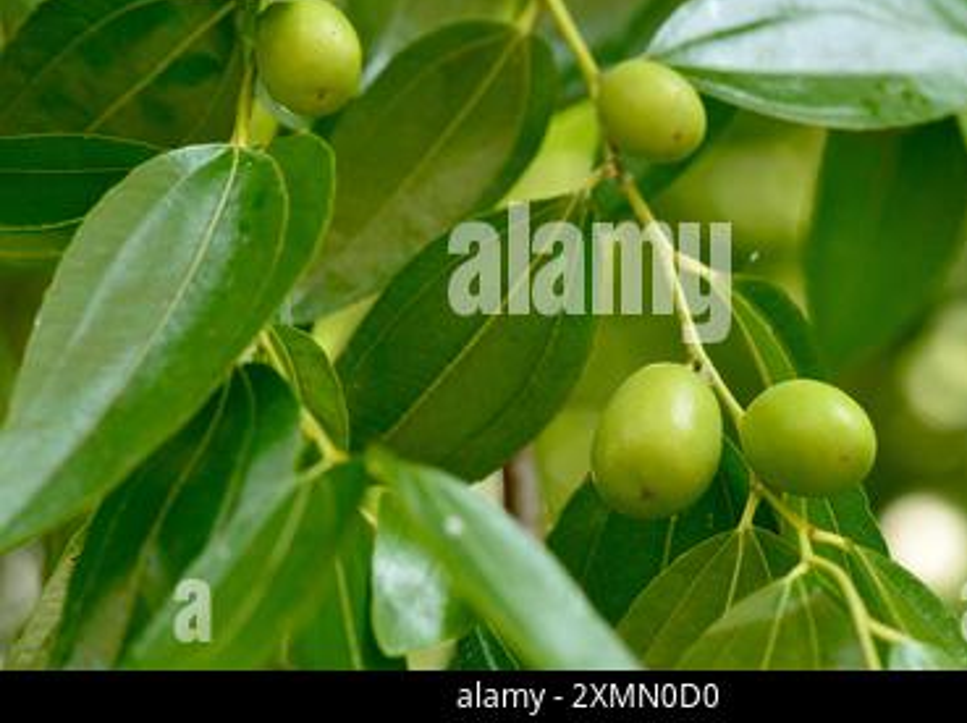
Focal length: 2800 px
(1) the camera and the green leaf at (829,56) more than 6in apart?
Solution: yes
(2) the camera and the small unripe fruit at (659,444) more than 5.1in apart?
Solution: yes
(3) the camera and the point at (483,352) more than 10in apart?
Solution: yes
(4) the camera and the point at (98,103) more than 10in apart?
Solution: yes
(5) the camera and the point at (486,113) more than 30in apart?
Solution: no
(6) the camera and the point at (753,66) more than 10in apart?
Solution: yes
